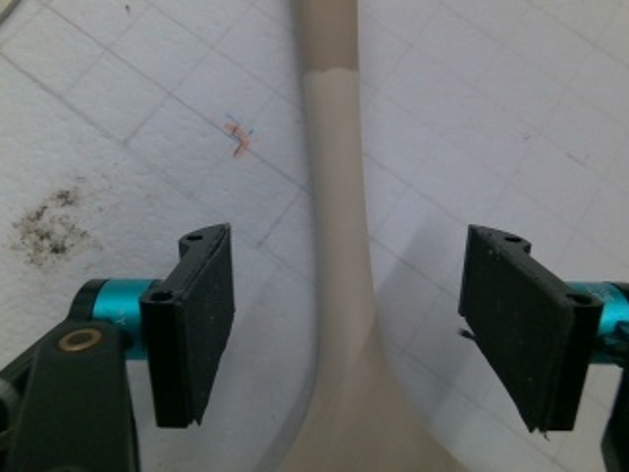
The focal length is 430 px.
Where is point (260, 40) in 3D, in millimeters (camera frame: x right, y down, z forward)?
(-16, -59, 129)

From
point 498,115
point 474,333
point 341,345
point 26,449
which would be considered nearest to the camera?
point 26,449

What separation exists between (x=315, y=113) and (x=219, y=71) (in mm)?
31

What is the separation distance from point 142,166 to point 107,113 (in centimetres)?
1.9

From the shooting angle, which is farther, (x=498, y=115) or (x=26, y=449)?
(x=498, y=115)

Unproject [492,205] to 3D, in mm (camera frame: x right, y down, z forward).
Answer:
(52, -9, 126)

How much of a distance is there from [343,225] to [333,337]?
0.100 ft

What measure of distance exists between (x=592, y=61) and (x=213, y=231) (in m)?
0.14

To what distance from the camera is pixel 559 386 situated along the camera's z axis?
0.07 m

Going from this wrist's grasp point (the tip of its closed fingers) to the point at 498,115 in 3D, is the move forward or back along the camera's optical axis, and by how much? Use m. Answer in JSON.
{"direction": "forward", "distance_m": 0.018}

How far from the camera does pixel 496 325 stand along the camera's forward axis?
0.08 meters

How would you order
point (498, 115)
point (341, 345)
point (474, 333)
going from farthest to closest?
point (498, 115) > point (341, 345) > point (474, 333)

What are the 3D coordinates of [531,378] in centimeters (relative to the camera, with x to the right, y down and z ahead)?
(3.6, 2.4, 7.1)

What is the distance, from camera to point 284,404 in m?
0.11

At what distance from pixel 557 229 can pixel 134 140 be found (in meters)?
0.12

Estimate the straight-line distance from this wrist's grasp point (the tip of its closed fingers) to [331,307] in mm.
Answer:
12

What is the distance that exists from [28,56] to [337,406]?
0.13 metres

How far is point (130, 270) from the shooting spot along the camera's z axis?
111 millimetres

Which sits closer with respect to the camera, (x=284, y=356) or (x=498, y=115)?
(x=284, y=356)

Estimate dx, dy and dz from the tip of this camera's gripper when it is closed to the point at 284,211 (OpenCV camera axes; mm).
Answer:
(-16, -14, 5)

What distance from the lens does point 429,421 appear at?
0.11m

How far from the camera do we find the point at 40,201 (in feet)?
0.37

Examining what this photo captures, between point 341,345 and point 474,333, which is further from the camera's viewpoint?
point 341,345

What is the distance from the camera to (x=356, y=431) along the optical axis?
9.9cm

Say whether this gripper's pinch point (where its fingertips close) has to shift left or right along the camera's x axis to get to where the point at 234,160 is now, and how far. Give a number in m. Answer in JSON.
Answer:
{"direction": "left", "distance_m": 0.030}

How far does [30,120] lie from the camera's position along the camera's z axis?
0.383 ft

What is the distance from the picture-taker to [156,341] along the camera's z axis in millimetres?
66
